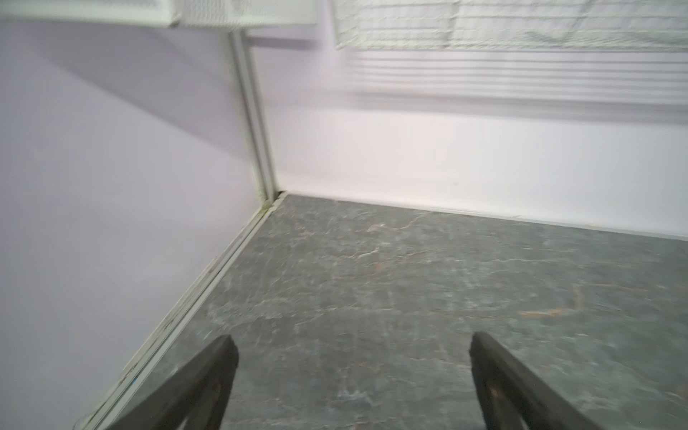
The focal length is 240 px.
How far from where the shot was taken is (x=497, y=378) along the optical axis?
78mm

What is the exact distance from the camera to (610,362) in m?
0.255

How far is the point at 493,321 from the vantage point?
0.960 feet

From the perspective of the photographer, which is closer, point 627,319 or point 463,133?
point 627,319

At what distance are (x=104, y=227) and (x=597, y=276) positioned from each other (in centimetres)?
63.3

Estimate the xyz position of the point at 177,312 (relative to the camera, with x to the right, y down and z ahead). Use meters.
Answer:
(-0.249, 0.138, 0.354)

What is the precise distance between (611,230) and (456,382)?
0.408 m

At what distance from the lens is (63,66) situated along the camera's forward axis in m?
0.221

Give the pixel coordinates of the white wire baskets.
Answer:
(485, 26)

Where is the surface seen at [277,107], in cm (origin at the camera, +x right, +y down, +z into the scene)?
(-13.5, -18.8, 46.6)

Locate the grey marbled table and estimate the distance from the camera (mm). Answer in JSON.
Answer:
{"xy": [391, 268], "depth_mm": 361}

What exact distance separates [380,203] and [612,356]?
35.9 cm

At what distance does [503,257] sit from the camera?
374 millimetres

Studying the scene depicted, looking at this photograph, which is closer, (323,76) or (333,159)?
(323,76)

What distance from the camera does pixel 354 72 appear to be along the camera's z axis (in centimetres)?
40.8

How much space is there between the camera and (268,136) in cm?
49.9

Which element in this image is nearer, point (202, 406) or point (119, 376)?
point (202, 406)

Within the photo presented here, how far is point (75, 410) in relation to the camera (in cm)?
25.4

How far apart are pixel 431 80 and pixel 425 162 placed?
0.130 m
